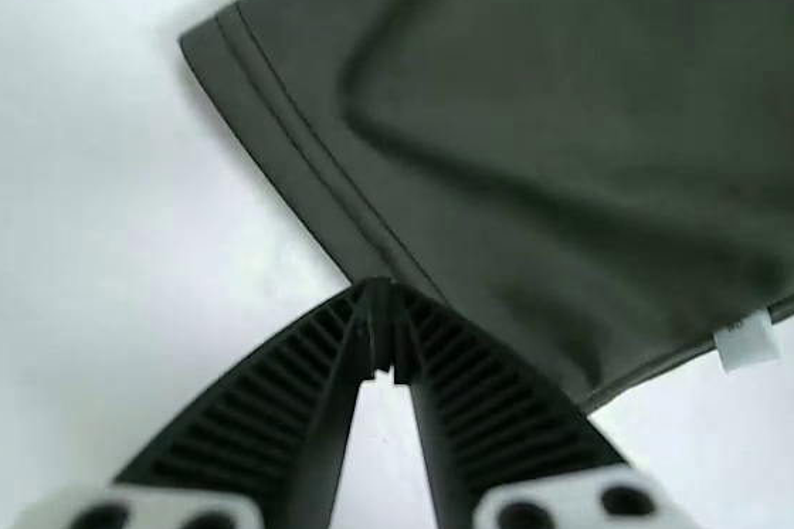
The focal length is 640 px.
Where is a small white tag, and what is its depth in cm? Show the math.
Location: (745, 342)
Edge pixels: (717, 347), (772, 333)
Apparent size = √((772 - 717)² + (347 - 333)²) = 57 px
Real size ≈ 1.7 cm
Distance = focal length × real size / apparent size = 640 × 1.7 / 57 = 19.1 cm
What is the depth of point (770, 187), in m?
0.186
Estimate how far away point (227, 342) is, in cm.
21.4
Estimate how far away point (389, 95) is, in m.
0.184
